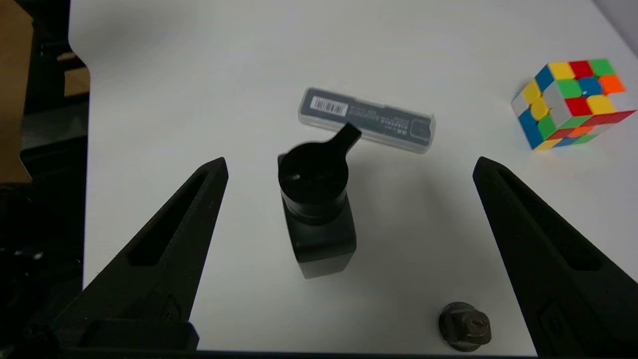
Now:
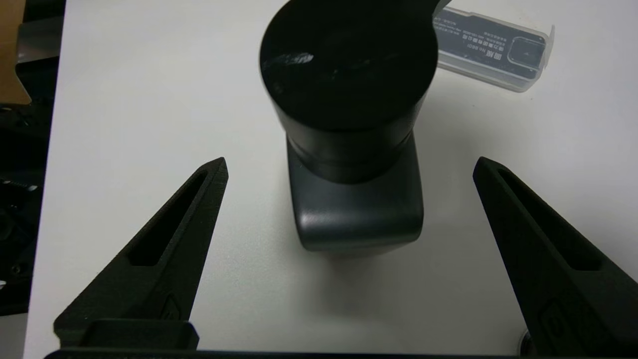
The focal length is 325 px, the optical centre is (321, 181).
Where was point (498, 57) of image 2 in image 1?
[404, 133]
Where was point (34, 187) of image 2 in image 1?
[39, 255]
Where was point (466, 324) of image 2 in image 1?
[402, 312]
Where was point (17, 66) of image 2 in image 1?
[21, 151]
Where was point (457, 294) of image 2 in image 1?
[395, 293]
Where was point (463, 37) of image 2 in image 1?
[381, 121]
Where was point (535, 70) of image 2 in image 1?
[428, 140]
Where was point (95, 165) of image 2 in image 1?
[124, 230]
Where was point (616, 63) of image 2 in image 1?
[478, 131]
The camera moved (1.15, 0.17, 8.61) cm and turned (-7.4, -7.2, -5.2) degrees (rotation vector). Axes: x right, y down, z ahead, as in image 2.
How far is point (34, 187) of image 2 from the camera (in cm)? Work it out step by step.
Same point in image 1: (39, 255)
Lens distortion: small
Without the rotation = (39, 255) rotated by (7.4, 7.2, 5.2) degrees = (104, 186)
Disparity in x = 104 - 34 = 70 px
Pixels from centre = 104 - 321 = -217 px
Depth = (focal length × move right - pixels from centre × move ahead) / disparity = (325 × 1.15 - (-217) × 8.61) / 70 = (373.75 - (-1868.37)) / 70 = 2242.12 / 70 = 32.0 cm
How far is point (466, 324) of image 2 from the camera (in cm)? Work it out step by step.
Same point in image 1: (402, 312)
Lens distortion: small
Without the rotation = (402, 312) rotated by (7.4, 7.2, 5.2) degrees = (432, 278)
Disparity in y = 278 - 324 = -46 px
Pixels from centre = 278 - 181 = 97 px
Depth = (focal length × move down - pixels from centre × move ahead) / disparity = (325 × 0.17 - 97 × 8.61) / (-46) = (55.25 - 835.17) / (-46) = -779.92 / (-46) = 17.0 cm
